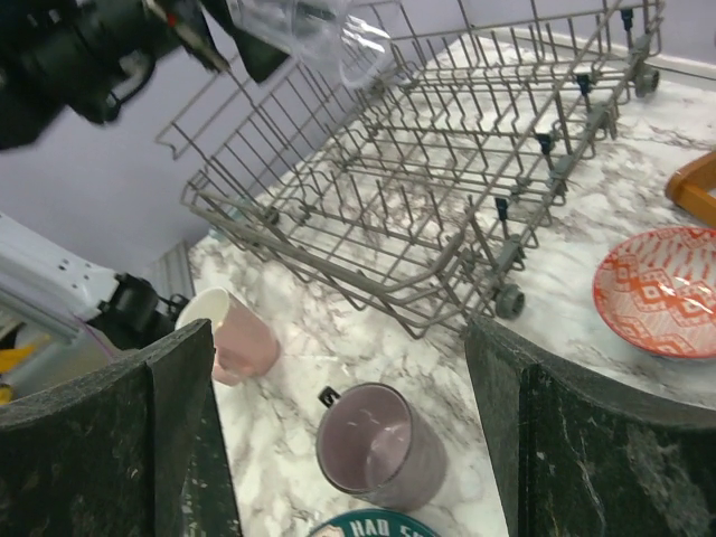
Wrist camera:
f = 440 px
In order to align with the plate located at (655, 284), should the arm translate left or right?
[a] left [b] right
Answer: [b] right
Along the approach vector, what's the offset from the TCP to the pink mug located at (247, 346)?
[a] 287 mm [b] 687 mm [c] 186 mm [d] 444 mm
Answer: [c] 186 mm
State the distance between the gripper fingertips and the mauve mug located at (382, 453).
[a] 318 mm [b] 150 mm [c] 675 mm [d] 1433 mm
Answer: [a] 318 mm
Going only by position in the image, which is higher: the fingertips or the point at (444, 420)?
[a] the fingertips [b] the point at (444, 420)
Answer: [a] the fingertips
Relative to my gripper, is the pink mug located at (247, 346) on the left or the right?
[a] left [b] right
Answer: [a] left
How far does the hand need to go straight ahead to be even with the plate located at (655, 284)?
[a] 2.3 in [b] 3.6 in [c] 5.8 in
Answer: [c] 5.8 in
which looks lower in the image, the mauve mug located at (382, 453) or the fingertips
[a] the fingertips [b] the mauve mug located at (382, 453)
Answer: [b] the mauve mug located at (382, 453)
